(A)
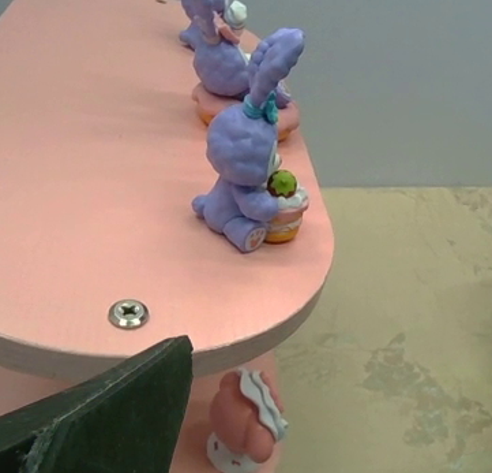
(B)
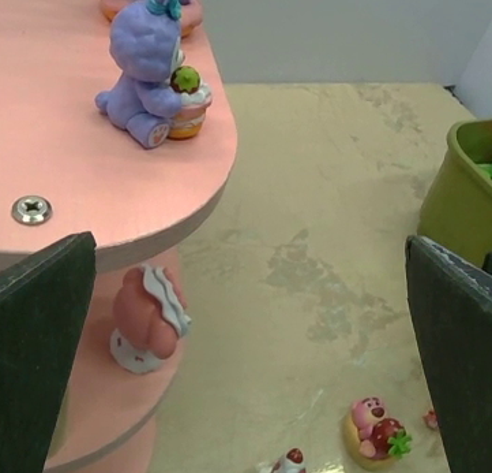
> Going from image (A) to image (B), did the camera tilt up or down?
down
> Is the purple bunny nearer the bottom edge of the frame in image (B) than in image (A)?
no
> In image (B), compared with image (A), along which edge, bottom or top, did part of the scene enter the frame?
bottom
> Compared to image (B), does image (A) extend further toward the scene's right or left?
left
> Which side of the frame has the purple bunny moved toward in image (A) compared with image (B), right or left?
right
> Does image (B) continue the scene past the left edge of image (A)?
no
